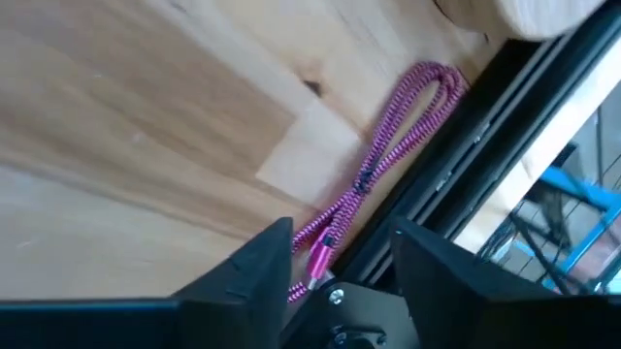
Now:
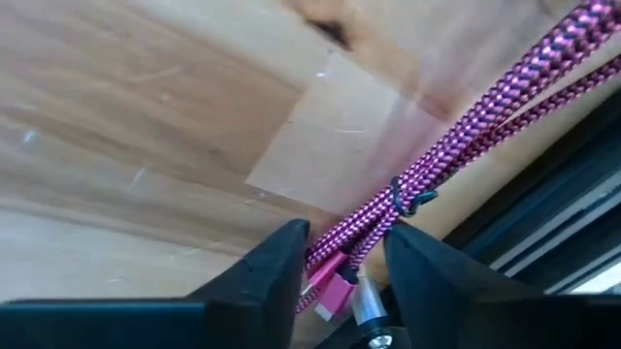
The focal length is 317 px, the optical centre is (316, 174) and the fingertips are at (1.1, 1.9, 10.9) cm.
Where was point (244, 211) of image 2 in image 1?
[251, 199]
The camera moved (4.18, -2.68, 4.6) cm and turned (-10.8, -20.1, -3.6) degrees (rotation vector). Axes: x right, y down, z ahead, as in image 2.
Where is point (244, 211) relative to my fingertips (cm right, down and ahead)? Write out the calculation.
Match in image 1: (251, 199)
Lens distortion: small
Without the rotation = (251, 199) rotated by (10.8, 20.1, 3.6) degrees = (364, 138)
Disparity in x = 364 − 244 = 120 px
Pixels from centre = 364 − 316 = 48 px
Depth = (focal length × move right − pixels from centre × move ahead) ÷ disparity = (317 × 4.18 − 48 × 4.6) ÷ 120 = (1325.06 − 220.8) ÷ 120 = 1104.26 ÷ 120 = 9.2 cm
Right of the camera = (x − centre x) × depth ÷ focal length = (244 − 316) × 9.2 ÷ 317 = -2.1 cm
Down from the camera = (y − centre y) × depth ÷ focal length = (211 − 174) × 9.2 ÷ 317 = 1.1 cm
From the fingertips = (right, down, depth) − fingertips = (-2.1, 1.1, 9.2) − (1.1, 1.9, 10.9) = (-3.2, -0.8, -1.7) cm
Between the fingers? maybe
